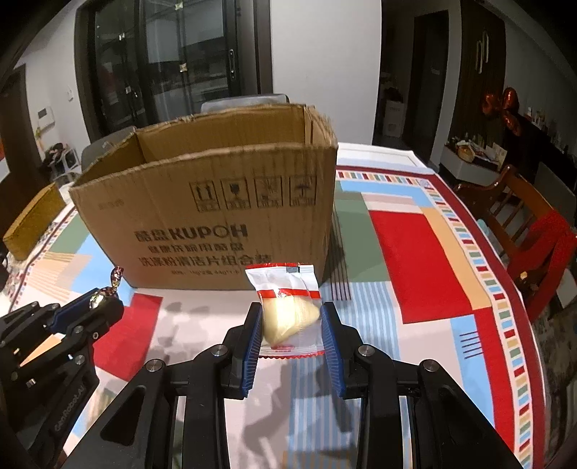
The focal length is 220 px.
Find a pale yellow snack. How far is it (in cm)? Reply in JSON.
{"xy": [285, 315], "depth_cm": 11.3}
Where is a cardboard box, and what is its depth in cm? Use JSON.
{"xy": [195, 199], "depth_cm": 13.5}
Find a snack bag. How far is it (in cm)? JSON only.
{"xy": [287, 289], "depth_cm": 12.4}
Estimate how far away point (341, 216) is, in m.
0.31
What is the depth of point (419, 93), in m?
2.04
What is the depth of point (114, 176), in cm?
11.4
